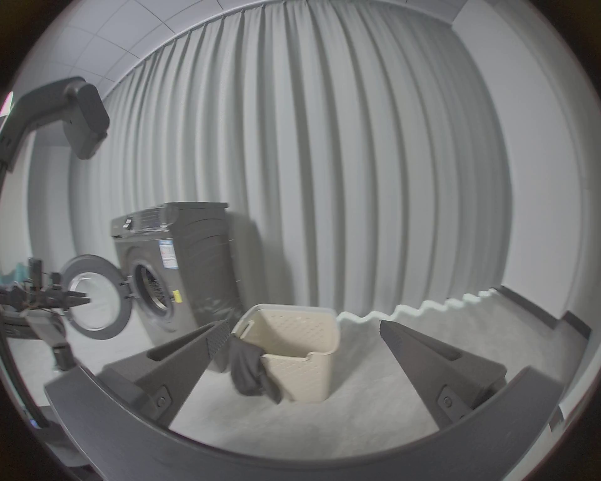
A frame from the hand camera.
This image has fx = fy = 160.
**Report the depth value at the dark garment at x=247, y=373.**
455 millimetres

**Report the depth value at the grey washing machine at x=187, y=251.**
557 millimetres

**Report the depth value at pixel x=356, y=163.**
860 millimetres

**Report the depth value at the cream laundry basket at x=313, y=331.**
688 millimetres

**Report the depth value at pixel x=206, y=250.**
676 millimetres

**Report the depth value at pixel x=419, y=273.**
935 millimetres

